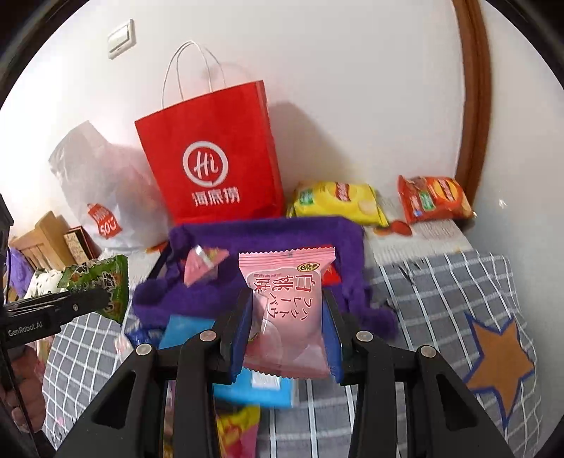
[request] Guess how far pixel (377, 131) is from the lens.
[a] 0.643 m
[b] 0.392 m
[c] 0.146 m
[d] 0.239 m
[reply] b
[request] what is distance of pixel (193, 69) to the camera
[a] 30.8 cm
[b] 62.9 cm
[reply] a
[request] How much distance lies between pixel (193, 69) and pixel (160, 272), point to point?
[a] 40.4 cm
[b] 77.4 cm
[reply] a
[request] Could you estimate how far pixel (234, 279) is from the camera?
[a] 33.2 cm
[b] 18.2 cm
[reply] a
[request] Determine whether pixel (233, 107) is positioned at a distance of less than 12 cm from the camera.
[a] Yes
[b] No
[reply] b
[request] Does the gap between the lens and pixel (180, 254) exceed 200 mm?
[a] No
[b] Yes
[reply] b
